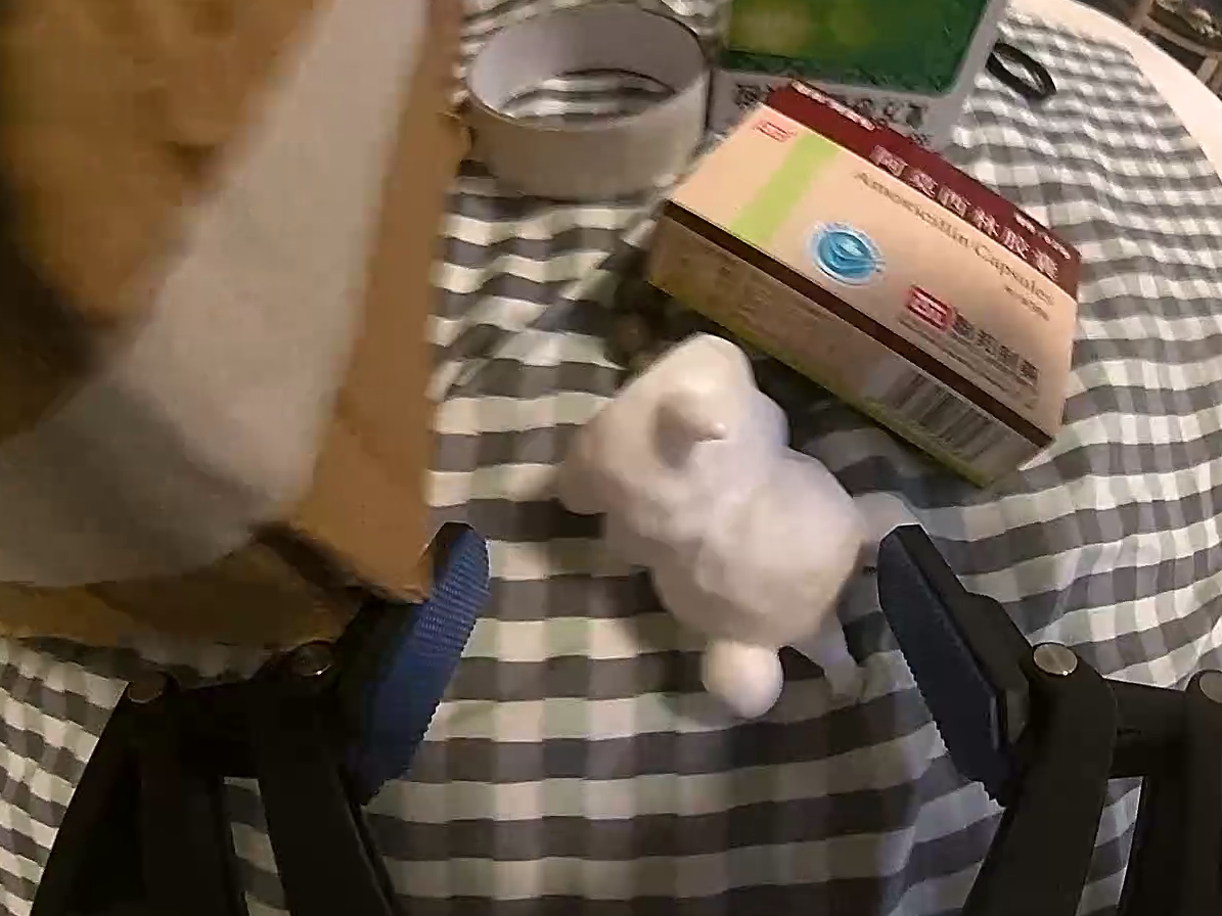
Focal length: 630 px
Operator: Edge to edge, how wide is the white toy? I need it in millimetres. Reply in plain English.
Robot: The white toy is approximately 39 mm in width.
Operator: Taking depth into account, what's the distance between the white toy near column 727, row 496 and the checked cloth near column 1167, row 506? I need it in millimetres. Reply in plain English.
Robot: The white toy and the checked cloth sit about 139 mm from each other.
Operator: Quick one: depth of the white toy? I need it in millimetres. Reply in plain English.
Robot: Along the camera's viewing axis, the white toy is 110 mm out.
